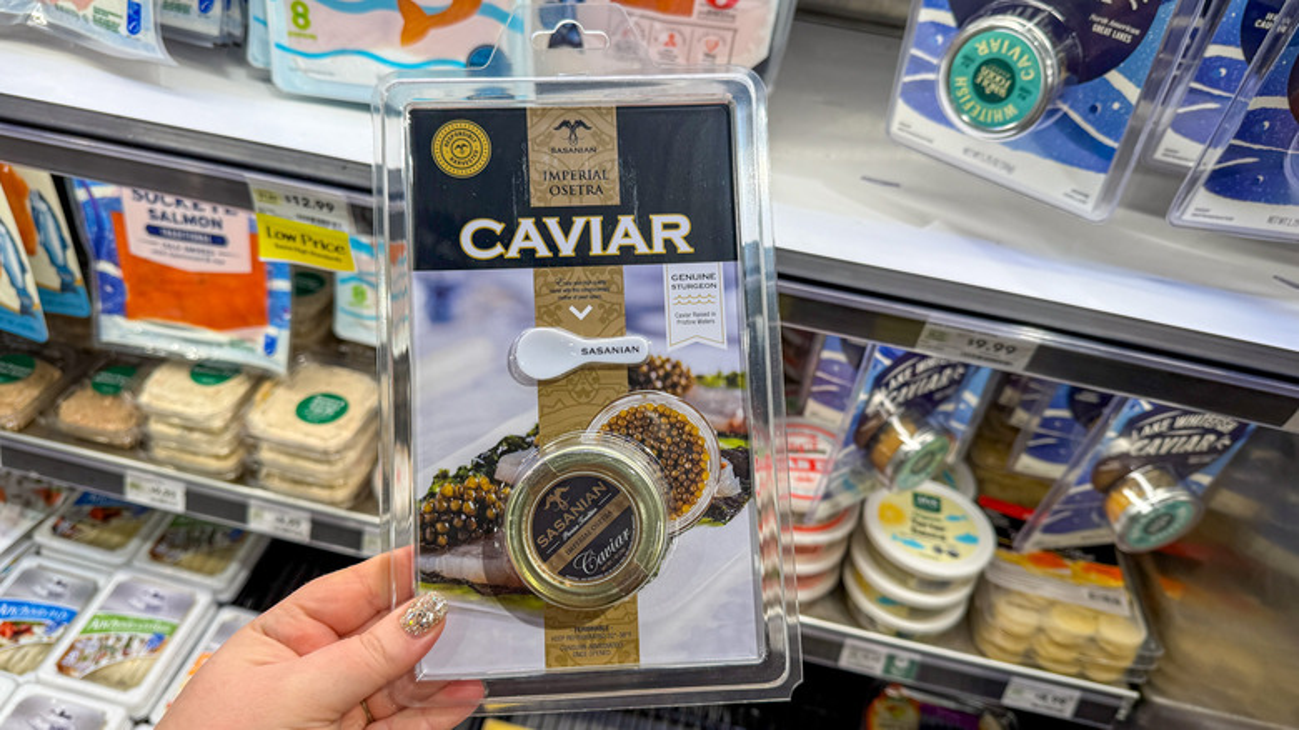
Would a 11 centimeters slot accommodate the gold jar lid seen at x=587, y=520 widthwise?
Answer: Yep.
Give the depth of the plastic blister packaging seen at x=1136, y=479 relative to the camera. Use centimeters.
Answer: I'd estimate 58 centimeters.
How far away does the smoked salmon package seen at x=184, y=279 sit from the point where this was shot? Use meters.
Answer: Maybe 0.66 meters.
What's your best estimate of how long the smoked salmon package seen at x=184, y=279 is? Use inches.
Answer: I make the smoked salmon package seen at x=184, y=279 about 6 inches.
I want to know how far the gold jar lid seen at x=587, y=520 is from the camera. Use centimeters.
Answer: It's 40 centimeters away.
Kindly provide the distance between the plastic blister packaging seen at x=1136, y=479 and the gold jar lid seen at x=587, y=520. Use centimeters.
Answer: About 35 centimeters apart.
